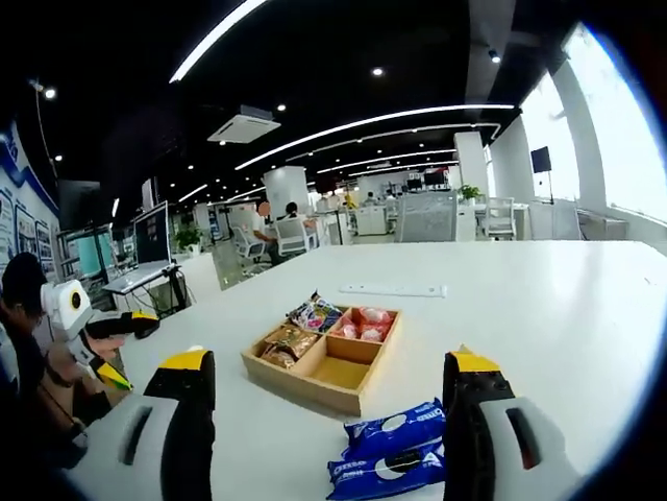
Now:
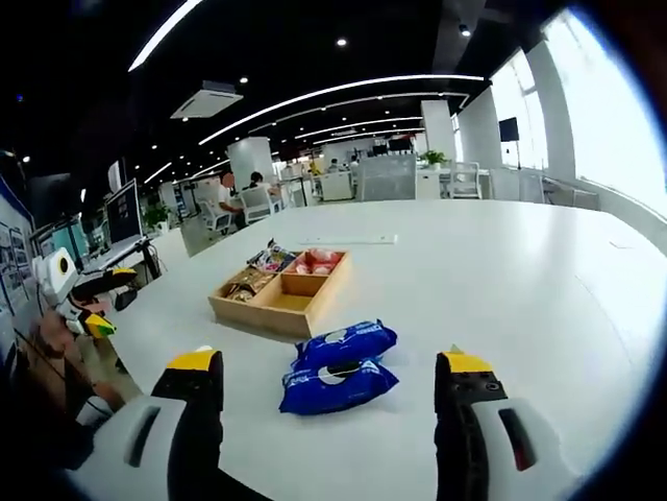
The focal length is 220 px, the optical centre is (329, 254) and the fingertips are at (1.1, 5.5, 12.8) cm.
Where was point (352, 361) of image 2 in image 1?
[412, 452]
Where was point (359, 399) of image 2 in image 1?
[412, 487]
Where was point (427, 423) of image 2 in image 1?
out of view
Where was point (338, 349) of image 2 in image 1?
[396, 438]
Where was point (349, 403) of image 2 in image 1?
[401, 491]
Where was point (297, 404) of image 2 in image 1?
[347, 495]
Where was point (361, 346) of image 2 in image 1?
[421, 434]
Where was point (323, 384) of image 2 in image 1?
[379, 479]
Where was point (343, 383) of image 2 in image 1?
[401, 478]
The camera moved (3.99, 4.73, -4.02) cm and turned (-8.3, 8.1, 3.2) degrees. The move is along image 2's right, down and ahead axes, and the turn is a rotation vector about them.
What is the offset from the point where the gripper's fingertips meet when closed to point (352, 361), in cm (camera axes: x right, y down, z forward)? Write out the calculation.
Match in image 1: (412, 452)
Lens distortion: too large to triangulate
Estimated depth ≈ 19.8 cm
Right of the camera ≈ 2.3 cm
Down from the camera ≈ 10.5 cm
Offset = (right, down, depth) − fingertips = (2.3, 10.5, 19.8) − (1.1, 5.5, 12.8) = (1.2, 5.0, 7.0) cm
Is that point where the fingertips would close? no
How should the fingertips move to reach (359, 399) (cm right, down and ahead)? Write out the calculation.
Match in image 1: (412, 487)
Lens distortion: too large to triangulate
Estimated depth ≈ 17.0 cm
Right of the camera ≈ 2.7 cm
Down from the camera ≈ 13.3 cm
Offset = (right, down, depth) − fingertips = (2.7, 13.3, 17.0) − (1.1, 5.5, 12.8) = (1.6, 7.8, 4.2) cm
Is that point where the fingertips would close? no
